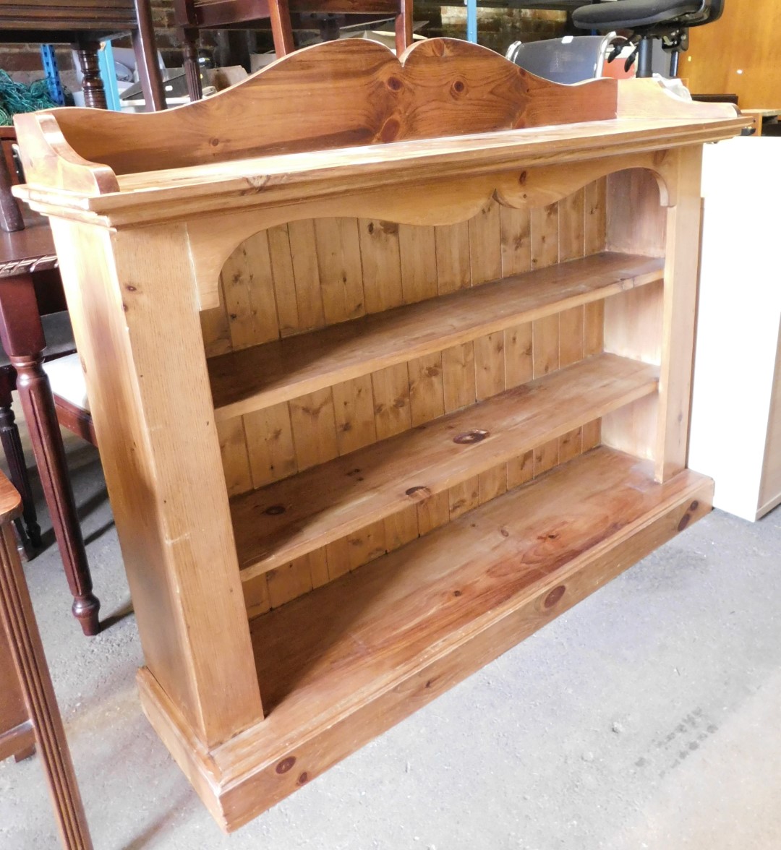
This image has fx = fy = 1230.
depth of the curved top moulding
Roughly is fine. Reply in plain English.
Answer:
The z-distance from the camera to the curved top moulding is 2.2 m.
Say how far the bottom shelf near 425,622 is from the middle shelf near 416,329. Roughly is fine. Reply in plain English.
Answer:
The 3D distance between the bottom shelf near 425,622 and the middle shelf near 416,329 comes to 0.6 m.
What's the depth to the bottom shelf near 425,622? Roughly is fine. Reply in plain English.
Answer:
From where the picture was taken, the bottom shelf near 425,622 is about 2.4 m away.
